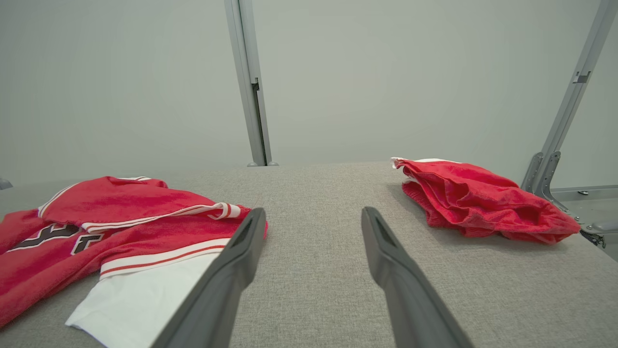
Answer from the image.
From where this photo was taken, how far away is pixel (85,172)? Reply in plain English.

The distance from the camera to pixel (85,172) is 829mm.

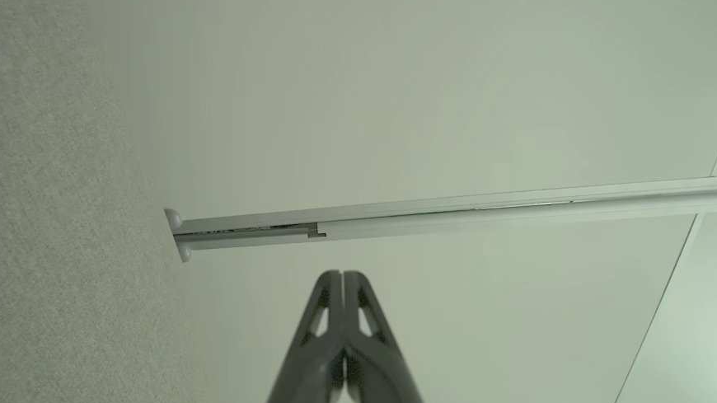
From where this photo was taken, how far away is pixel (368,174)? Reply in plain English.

The distance from the camera to pixel (368,174) is 696mm.

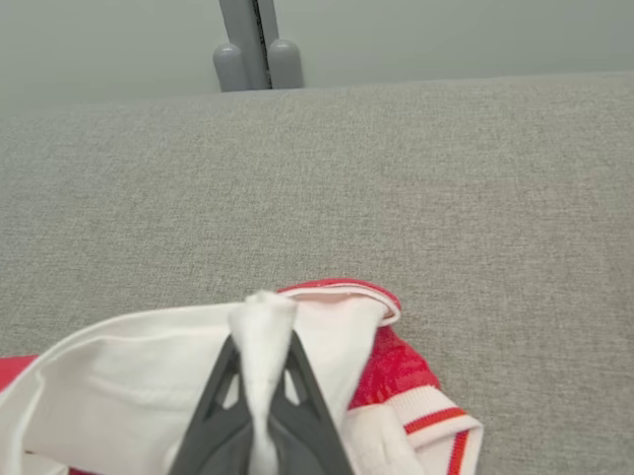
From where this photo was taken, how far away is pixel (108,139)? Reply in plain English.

The distance from the camera to pixel (108,139) is 340mm.

